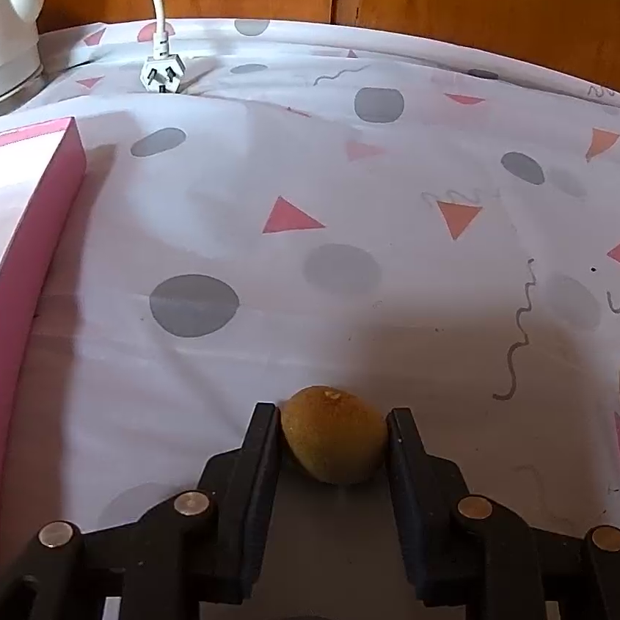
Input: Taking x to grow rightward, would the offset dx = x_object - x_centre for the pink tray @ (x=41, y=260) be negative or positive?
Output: Negative.
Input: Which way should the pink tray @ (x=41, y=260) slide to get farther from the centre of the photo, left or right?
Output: Left.
